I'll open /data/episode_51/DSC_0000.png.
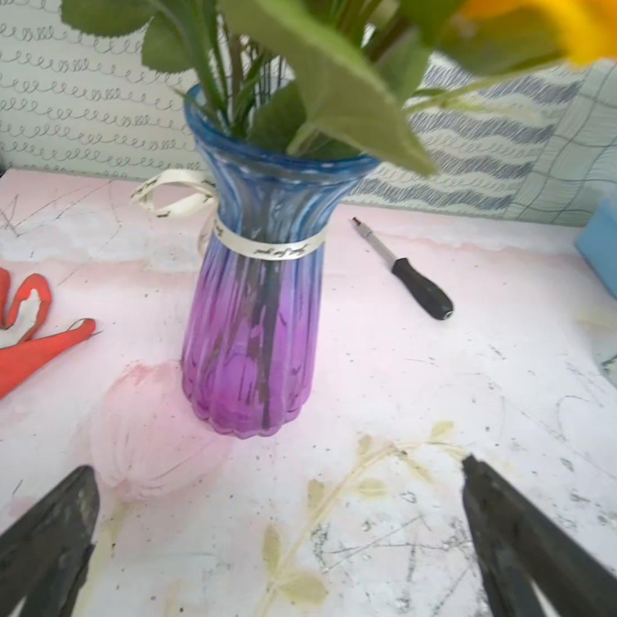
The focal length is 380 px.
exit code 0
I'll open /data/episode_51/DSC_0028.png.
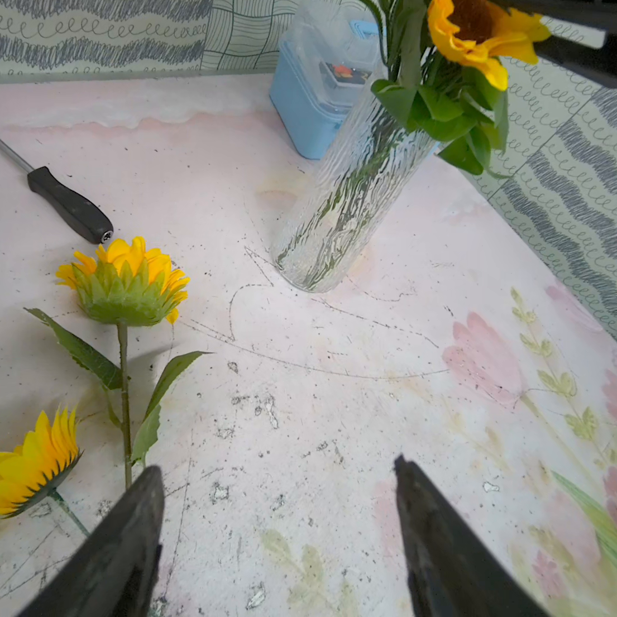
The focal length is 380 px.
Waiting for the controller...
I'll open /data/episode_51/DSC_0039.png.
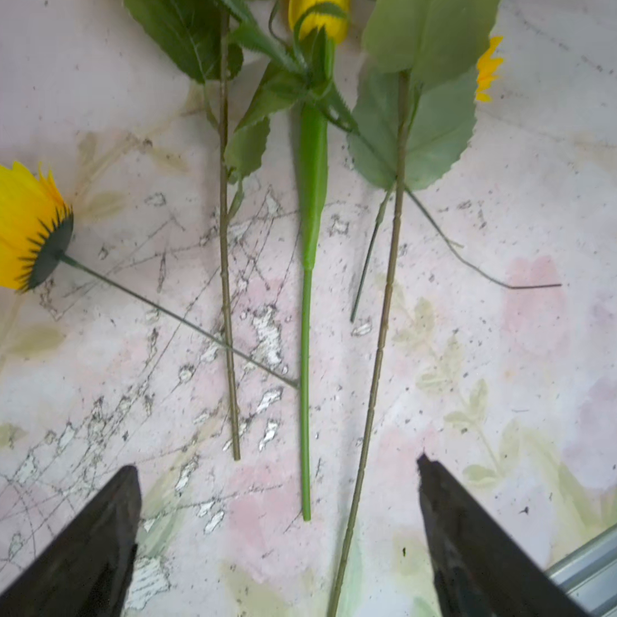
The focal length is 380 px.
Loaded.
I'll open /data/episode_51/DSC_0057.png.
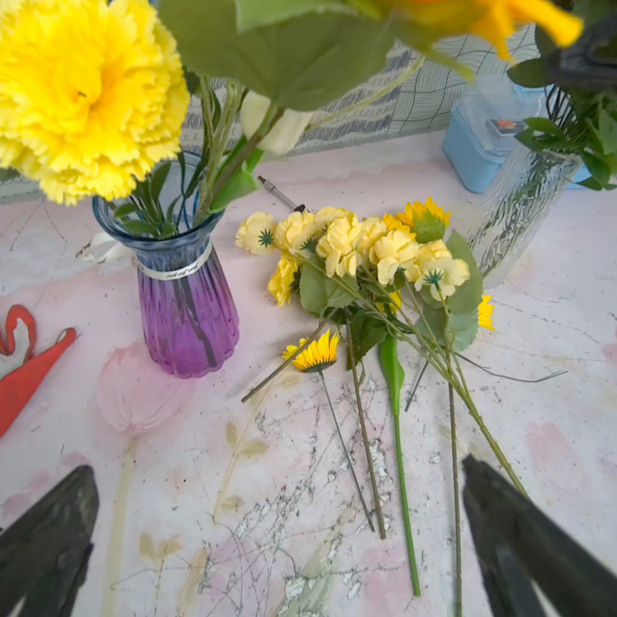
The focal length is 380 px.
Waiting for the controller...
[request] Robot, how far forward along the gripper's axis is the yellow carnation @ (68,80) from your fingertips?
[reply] 8.2cm.
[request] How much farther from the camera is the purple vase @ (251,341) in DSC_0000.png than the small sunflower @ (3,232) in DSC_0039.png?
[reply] 6.1cm.
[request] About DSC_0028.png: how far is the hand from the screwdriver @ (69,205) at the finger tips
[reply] 31.1cm.
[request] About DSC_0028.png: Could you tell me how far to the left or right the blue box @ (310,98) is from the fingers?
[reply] 3.6cm to the right.
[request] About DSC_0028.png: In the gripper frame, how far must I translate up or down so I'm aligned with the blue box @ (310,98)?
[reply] 5.8cm up.
